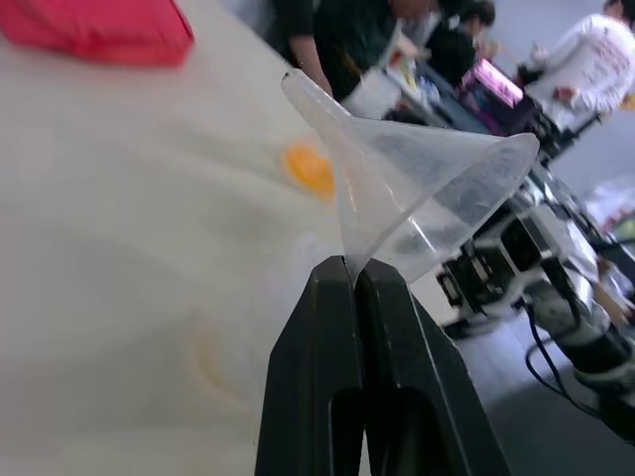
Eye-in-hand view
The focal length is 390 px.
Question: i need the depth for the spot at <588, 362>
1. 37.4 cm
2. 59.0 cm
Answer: 1

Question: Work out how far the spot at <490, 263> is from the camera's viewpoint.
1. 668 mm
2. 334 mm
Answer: 2

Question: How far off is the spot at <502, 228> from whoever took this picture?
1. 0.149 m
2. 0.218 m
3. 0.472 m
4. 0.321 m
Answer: 4

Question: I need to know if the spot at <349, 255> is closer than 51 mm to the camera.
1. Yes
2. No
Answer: 2

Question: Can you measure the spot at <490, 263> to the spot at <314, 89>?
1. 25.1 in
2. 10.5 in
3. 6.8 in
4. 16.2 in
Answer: 2

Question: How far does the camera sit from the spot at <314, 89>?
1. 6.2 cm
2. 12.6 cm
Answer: 2

